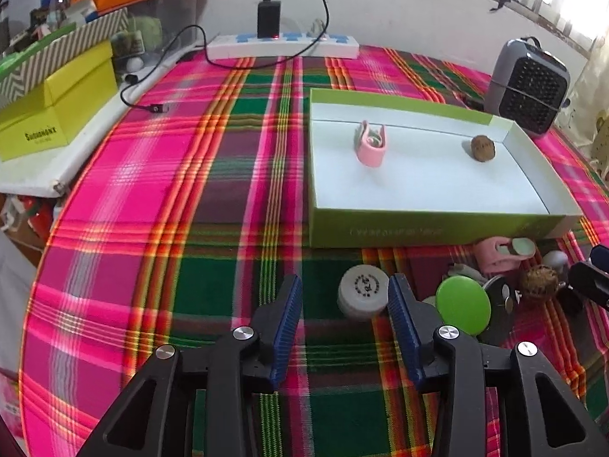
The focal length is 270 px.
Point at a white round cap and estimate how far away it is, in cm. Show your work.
Pixel: (361, 294)
Edge pixels: (363, 264), (363, 320)
Apparent size = 320 - 264 = 56 px
Real size ≈ 2.9 cm
Distance = focal length * real size / apparent size = 270 * 2.9 / 56 = 14.0 cm
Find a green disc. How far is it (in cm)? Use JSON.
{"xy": [462, 305], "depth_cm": 11.7}
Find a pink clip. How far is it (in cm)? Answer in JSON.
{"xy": [370, 142], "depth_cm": 21.1}
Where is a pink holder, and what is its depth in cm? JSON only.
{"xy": [497, 254], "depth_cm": 15.3}
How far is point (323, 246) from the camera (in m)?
0.16
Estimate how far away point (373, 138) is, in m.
0.22
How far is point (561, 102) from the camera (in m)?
0.26
